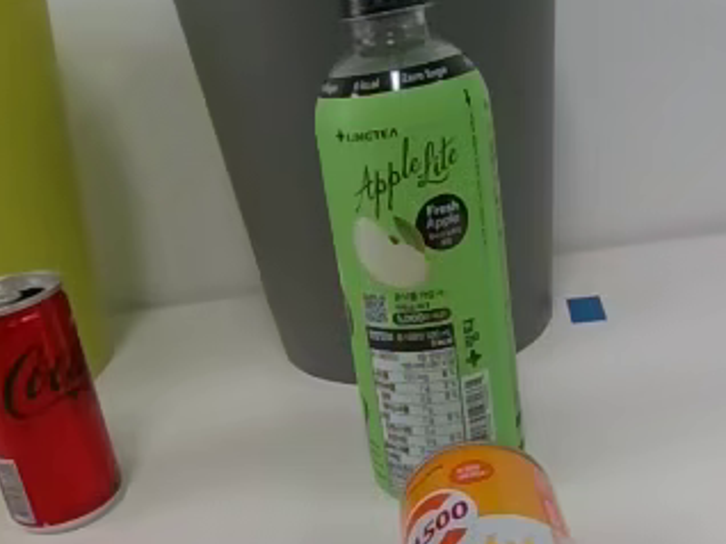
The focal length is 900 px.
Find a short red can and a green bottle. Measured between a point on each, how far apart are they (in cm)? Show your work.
Short red can: pixel (21, 357), depth ≈ 36.0 cm
Green bottle: pixel (405, 138), depth ≈ 29.8 cm
Gap across the image ≈ 16.4 cm
Depth gap = 36.0 − 29.8 = 6.2 cm
Total distance = √(gap across the image² + depth gap²) = √(16.4² + 6.2²) = 17.5 cm
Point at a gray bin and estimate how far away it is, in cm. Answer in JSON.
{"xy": [261, 21], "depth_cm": 39.3}
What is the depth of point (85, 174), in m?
0.626
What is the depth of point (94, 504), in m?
0.393
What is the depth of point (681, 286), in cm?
51.4
